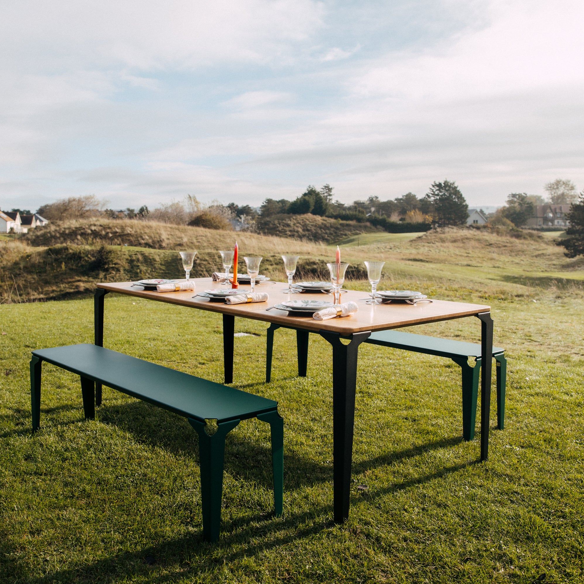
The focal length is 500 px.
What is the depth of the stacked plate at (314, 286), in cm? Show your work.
Opposite edges: (292, 287), (331, 287)
Physical span: about 29.0 cm
Span in the image = 331 - 292 = 39 px
Depth = focal length * physical span / span in the image = 500 * 29.0 / 39 = 371.8 cm
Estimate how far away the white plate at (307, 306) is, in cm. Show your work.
Opposite edges: (276, 304), (328, 307)
Physical span: about 29.0 cm
Span in the image = sqrt((328 - 276)^2 + (307 - 304)^2) = 52 px
Depth = focal length * physical span / span in the image = 500 * 29.0 / 52 = 278.8 cm
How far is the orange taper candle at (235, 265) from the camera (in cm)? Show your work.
Opposite edges: (235, 243), (235, 288)
Physical span: about 32.5 cm
Span in the image = 288 - 243 = 45 px
Depth = focal length * physical span / span in the image = 500 * 32.5 / 45 = 361.1 cm
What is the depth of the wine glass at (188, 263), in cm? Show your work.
Opposite edges: (187, 251), (188, 279)
Physical span: about 21.5 cm
Span in the image = sqrt((188 - 187)^2 + (279 - 251)^2) = 28 px
Depth = focal length * physical span / span in the image = 500 * 21.5 / 28 = 383.9 cm
